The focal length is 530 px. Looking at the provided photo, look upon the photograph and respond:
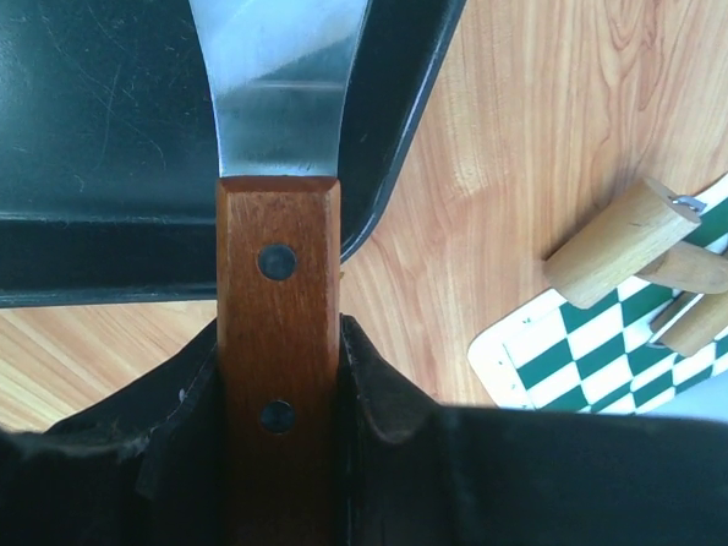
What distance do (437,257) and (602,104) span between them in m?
0.091

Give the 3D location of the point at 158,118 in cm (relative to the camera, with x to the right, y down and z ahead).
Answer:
(-6.1, -4.6, 14.8)

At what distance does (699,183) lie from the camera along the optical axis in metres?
0.292

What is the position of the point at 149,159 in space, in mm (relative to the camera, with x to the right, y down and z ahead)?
(-66, -35, 155)

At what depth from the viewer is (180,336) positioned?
208 millimetres

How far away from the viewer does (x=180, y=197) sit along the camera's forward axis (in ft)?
0.549

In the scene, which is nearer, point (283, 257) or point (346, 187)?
point (283, 257)

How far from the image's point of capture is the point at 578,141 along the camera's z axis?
232 mm

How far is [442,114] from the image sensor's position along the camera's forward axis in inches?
7.57

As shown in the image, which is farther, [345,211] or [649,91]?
[649,91]

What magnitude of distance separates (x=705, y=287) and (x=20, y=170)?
330 millimetres

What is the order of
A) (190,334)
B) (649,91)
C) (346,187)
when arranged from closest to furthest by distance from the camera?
(346,187)
(190,334)
(649,91)

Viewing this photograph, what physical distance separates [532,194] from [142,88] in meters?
0.172

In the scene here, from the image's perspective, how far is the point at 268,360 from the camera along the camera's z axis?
0.311 feet

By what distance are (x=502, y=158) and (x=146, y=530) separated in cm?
19.8

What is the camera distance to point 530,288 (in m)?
0.293

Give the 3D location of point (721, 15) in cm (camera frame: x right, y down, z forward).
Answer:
(13.8, -10.1, 21.9)

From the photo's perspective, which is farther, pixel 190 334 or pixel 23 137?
pixel 190 334

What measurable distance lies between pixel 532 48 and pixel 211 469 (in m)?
0.175

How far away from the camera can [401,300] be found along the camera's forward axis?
25.3 cm

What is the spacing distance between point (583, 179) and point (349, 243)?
13.0 centimetres

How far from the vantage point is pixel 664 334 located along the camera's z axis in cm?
35.9

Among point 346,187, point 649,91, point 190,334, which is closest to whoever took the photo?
point 346,187
